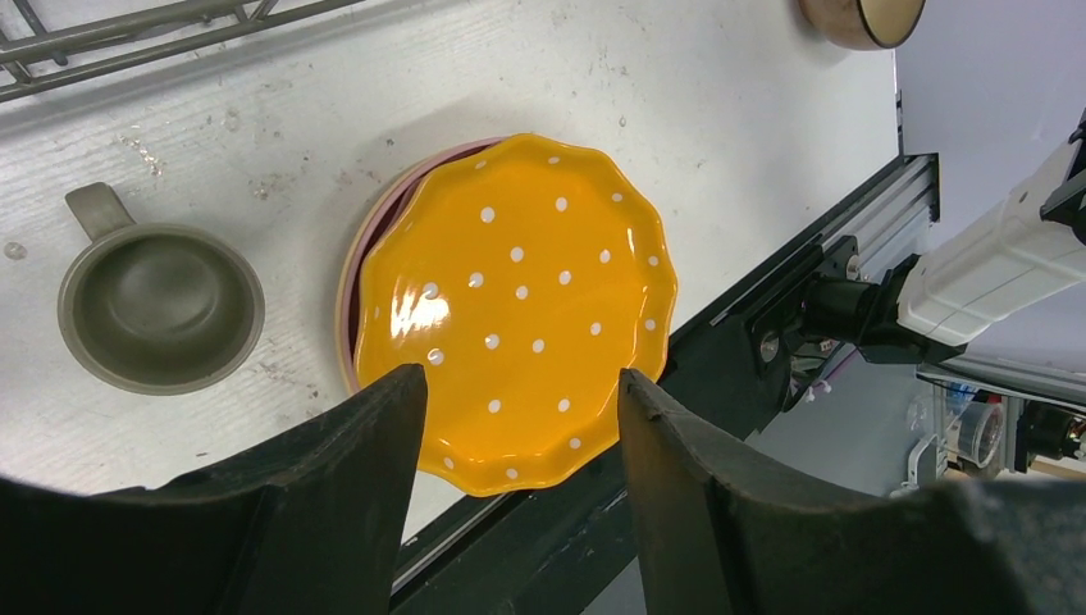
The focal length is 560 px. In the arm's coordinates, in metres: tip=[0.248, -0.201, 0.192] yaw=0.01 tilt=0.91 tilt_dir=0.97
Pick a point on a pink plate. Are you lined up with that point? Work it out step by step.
Pink plate: pixel (347, 276)
Spot straight below the gripper: (357, 306)
Offset right in the picture ≈ 0.000 m
Offset up in the picture ≈ 0.013 m
Picture right, in the arm's axes = (cos(yaw), sin(yaw)) = (cos(0.01), sin(0.01)) = (1.000, 0.010)
Picture up, in the arm's axes = (-sin(yaw), cos(yaw)) = (-0.010, 1.000)
Move = offset right × picture right + offset up × picture up = 0.000 × (1.000, 0.010) + 0.013 × (-0.010, 1.000) = (0.000, 0.013) m
Goal = tip + move = (0.248, -0.201) + (0.000, 0.013) = (0.248, -0.188) m
Length of the move = √(0.000² + 0.013²) = 0.013 m
Lined up (within 0.02 m)? 0.013 < 0.02, so yes
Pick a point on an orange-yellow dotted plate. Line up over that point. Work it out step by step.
Orange-yellow dotted plate: pixel (512, 308)
Spot straight below the gripper: (357, 306)
Offset right in the picture ≈ 0.085 m
Offset up in the picture ≈ -0.008 m
Picture right, in the arm's axes = (cos(yaw), sin(yaw)) = (cos(0.01), sin(0.01)) = (1.000, 0.010)
Picture up, in the arm's axes = (-sin(yaw), cos(yaw)) = (-0.010, 1.000)
Move = offset right × picture right + offset up × picture up = 0.085 × (1.000, 0.010) + (-0.008) × (-0.010, 1.000) = (0.085, -0.007) m
Goal = tip + move = (0.248, -0.201) + (0.085, -0.007) = (0.333, -0.208) m
Length of the move = √(0.085² + (-0.007)²) = 0.085 m
Lined up before moving (within 0.02 m)? 0.085 ≥ 0.02, so no
